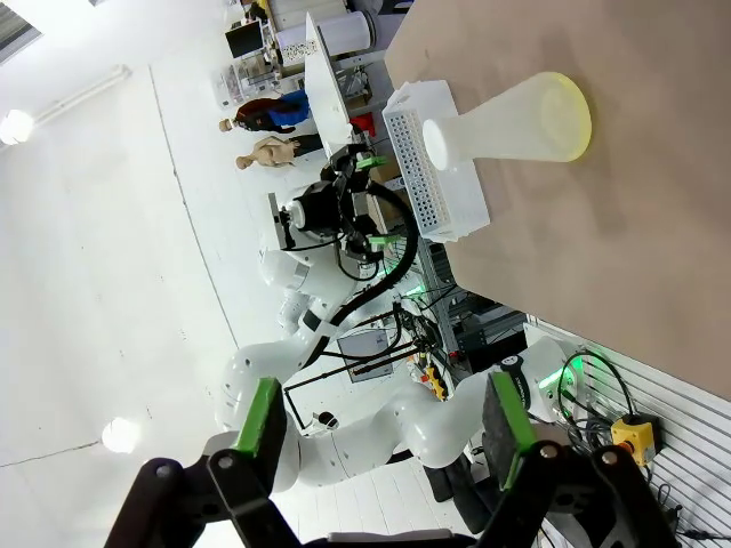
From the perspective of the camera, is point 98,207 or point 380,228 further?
point 98,207

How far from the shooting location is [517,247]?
2.089 ft

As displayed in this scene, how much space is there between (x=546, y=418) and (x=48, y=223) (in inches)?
197.91

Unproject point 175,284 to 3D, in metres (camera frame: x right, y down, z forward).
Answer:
(-2.114, 0.030, 4.195)

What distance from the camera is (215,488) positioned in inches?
4.30

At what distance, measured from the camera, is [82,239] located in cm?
382.8

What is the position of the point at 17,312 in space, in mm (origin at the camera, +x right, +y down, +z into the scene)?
(-4098, 352, 3575)

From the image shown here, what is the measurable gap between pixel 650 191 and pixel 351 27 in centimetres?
371.0

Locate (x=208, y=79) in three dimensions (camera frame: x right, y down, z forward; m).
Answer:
(-1.822, -2.300, 4.075)

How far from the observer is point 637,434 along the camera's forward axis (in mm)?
551

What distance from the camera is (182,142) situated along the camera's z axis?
4.075 meters

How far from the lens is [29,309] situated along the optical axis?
3.637m

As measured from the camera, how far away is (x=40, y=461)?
3.679 m

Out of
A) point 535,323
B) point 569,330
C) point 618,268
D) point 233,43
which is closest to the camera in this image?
point 618,268

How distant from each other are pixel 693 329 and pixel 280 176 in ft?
14.811

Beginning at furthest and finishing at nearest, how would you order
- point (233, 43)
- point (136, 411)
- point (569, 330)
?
point (136, 411) → point (233, 43) → point (569, 330)

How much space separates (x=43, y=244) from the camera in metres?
3.672

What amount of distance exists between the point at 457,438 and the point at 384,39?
3508 millimetres

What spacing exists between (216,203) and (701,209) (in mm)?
4513

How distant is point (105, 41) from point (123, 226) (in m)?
2.089

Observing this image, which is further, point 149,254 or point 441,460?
point 149,254

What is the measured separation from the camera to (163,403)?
13.888ft

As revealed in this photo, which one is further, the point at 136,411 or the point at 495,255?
the point at 136,411
